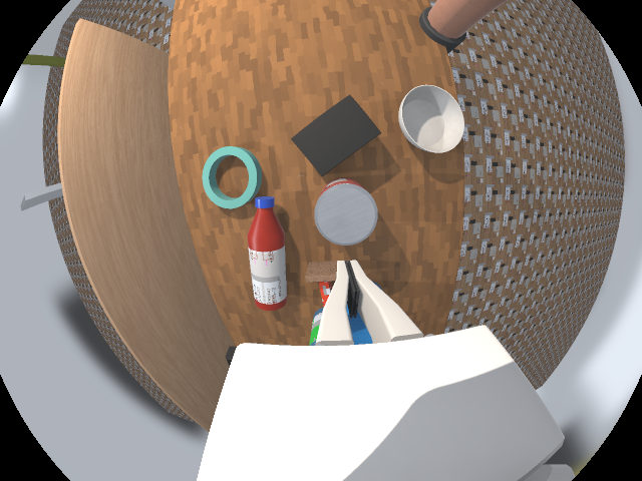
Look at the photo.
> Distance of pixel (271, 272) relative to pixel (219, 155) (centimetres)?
20.9
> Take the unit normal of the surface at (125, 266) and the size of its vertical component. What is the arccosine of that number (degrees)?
90
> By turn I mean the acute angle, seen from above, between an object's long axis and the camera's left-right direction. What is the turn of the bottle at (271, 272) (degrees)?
88
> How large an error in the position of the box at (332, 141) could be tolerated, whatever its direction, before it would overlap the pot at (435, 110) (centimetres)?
3.6
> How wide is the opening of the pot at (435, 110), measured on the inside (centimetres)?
10.1
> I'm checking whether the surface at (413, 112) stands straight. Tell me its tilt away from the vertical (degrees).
90
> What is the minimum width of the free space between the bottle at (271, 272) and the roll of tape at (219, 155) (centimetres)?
1.0
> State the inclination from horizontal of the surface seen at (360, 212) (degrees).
0
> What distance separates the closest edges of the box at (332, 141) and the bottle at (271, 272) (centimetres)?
7.9
